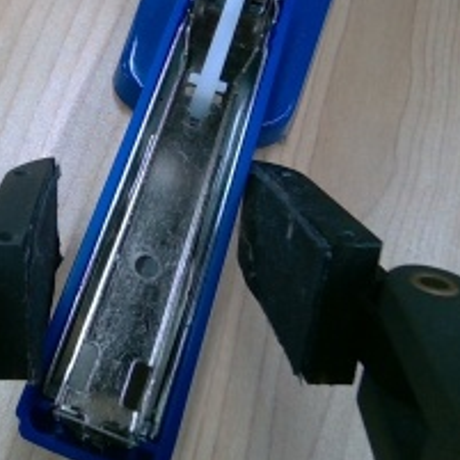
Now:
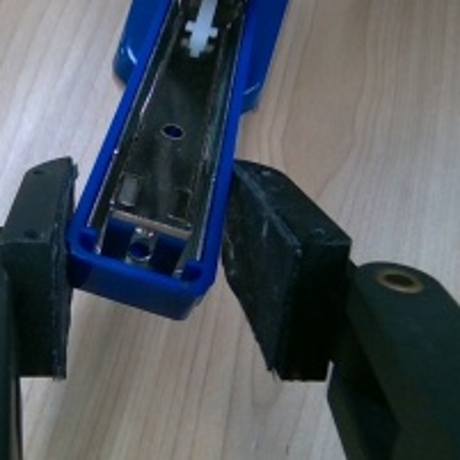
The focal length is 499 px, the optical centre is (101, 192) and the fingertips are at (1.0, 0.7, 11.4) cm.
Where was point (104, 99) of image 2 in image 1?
[97, 116]
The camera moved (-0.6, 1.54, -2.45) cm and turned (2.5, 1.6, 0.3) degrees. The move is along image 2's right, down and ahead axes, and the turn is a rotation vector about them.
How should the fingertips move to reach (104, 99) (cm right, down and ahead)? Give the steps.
Match in image 1: (97, 116)
Lens distortion: small
With the camera's turn undone = (97, 116) rotated by (-2.5, -1.6, -0.3) degrees = (83, 138)
Shift in y = 138 - 99 = 39 px
Pixels from centre = 138 - 192 = -54 px
Depth = (focal length · move down - pixels from centre · move ahead) / shift = (499 · 1.54 - (-54) · (-2.45)) / 39 = (768.46 - 132.3) / 39 = 636.16 / 39 = 16.3 cm
Right of the camera = (x - centre x) · depth / focal length = (104 - 101) · 16.3 / 499 = 0.1 cm
Down from the camera = (y - centre y) · depth / focal length = (99 - 192) · 16.3 / 499 = -3.0 cm
Offset = (right, down, depth) - fingertips = (0.1, -3.0, 16.3) - (1.0, 0.7, 11.4) = (-0.9, -3.7, 4.9) cm
If I closed now, would that point be between the fingertips? no
